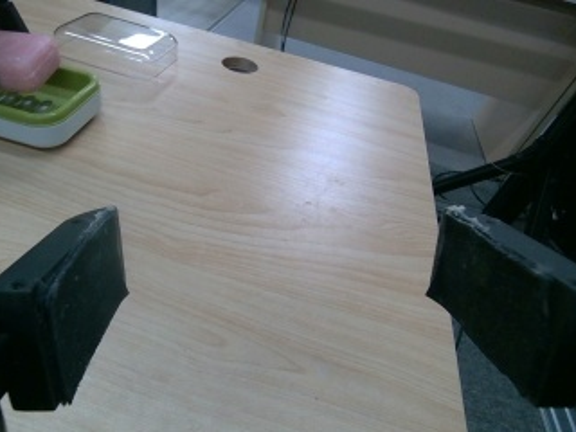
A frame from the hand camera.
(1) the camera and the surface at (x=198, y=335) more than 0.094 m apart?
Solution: Yes
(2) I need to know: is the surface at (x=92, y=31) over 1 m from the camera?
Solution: No
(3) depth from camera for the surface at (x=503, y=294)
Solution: About 0.082 m
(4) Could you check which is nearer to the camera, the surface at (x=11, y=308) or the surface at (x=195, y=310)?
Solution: The surface at (x=11, y=308)
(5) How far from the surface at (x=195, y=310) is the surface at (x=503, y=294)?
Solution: About 0.197 m
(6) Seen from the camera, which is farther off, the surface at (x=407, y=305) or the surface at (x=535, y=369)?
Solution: The surface at (x=407, y=305)
